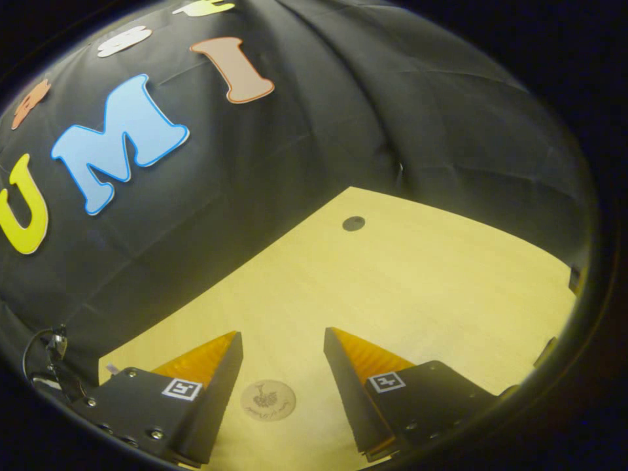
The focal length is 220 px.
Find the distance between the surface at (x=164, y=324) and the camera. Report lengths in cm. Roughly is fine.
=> It's 42cm away.
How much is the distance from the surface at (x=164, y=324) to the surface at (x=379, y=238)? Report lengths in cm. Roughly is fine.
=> Approximately 58cm.
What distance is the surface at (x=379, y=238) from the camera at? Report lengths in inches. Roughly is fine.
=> Estimated at 17in.
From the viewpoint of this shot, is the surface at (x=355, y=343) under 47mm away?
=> No.
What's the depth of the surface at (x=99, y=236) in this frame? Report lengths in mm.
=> Somewhere near 340mm.
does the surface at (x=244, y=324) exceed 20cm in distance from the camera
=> Yes.
